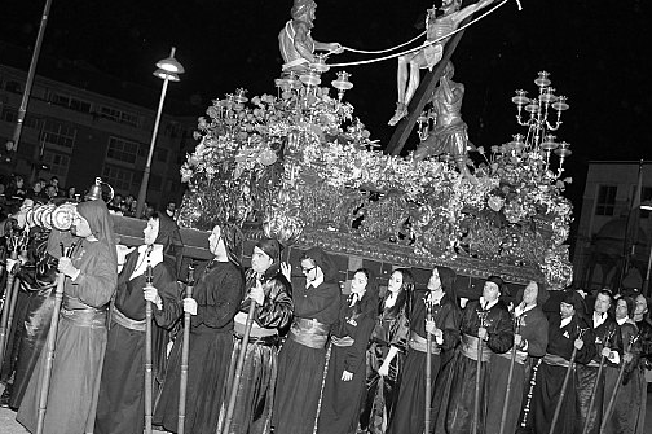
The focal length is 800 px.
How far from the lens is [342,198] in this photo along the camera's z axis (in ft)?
31.0

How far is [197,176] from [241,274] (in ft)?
15.6

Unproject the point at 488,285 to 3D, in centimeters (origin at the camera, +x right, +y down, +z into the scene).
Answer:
(180, 76, 883)

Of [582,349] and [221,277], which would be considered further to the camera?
[582,349]

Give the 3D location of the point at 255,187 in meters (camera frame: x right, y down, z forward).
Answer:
(-0.82, -0.35, 9.35)

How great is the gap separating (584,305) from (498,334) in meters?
1.93

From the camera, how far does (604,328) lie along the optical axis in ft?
32.0

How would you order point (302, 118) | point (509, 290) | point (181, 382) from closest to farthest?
point (181, 382)
point (302, 118)
point (509, 290)

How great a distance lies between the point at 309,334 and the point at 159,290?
1551 millimetres

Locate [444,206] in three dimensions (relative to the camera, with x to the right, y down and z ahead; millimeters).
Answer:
(1533, -134, 10305)

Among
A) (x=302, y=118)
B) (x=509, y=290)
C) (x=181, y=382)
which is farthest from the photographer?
(x=509, y=290)

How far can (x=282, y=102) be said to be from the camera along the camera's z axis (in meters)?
9.84

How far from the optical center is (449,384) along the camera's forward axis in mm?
8846

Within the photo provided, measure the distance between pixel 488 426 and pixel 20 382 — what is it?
484 centimetres

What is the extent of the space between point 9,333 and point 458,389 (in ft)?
15.2

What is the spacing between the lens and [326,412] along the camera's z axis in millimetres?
7595

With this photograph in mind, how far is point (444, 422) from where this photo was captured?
340 inches

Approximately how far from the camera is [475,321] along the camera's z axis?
8.72 m

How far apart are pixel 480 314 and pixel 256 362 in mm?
2869

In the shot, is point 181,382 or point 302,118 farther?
point 302,118

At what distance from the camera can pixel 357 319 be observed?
7721 millimetres

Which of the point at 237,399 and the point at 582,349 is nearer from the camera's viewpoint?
the point at 237,399

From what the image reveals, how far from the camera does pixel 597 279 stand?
4118 centimetres
